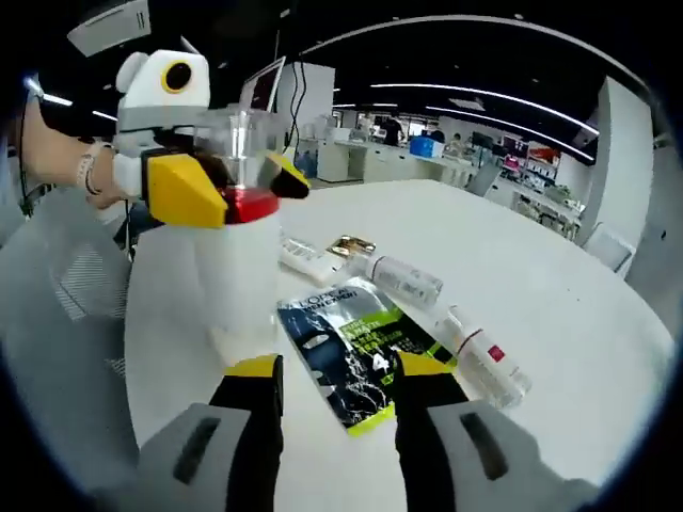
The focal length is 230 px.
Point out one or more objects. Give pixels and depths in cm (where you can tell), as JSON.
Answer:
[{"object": "white table", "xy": [555, 267]}, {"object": "short tube", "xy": [304, 257], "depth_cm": 28.5}, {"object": "dark sachet", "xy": [358, 352], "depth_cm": 18.2}, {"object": "red-marked tube", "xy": [481, 357], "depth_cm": 14.9}, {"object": "gold-capped tube", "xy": [351, 246]}]

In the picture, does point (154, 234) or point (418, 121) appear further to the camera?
point (418, 121)

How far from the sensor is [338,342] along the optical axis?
0.190 metres

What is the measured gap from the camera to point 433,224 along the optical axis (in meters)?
0.468

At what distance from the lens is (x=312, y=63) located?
11.207 feet

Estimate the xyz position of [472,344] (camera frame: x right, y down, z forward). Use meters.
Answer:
(0.117, 0.078, 0.162)

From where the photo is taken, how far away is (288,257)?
11.18 inches

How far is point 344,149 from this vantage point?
11.350ft

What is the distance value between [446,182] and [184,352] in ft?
10.702

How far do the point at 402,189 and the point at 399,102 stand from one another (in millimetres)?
5392

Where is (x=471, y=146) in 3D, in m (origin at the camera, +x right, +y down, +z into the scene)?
(3.153, -2.596, 4.224)

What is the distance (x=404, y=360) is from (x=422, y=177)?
279.4 centimetres

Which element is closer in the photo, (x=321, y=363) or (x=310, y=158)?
(x=321, y=363)

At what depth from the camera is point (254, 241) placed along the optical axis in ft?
0.303

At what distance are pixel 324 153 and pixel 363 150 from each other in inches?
25.81

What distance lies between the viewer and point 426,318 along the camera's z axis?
225 millimetres

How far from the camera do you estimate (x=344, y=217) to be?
1.515ft

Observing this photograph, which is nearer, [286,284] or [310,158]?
[286,284]
